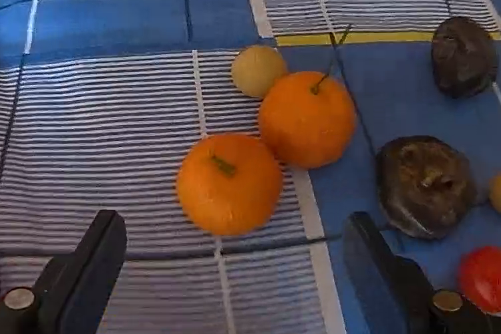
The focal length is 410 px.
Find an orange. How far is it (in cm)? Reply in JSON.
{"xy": [229, 181], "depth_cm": 14.0}
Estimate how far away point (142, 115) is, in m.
0.19
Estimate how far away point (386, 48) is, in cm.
22.2
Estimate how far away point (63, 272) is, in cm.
8.1
